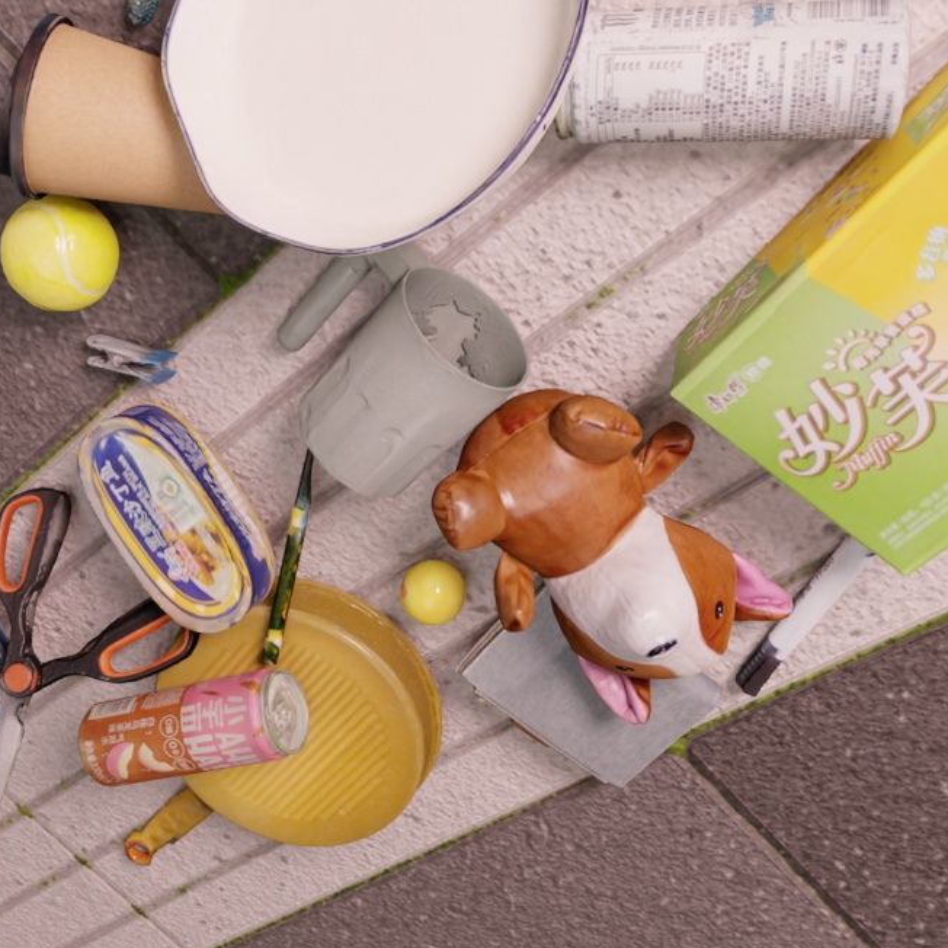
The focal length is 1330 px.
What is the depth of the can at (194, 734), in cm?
86.5
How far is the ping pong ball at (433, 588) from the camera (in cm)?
81.7
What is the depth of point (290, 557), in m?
0.804
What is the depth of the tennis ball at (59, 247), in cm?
74.8
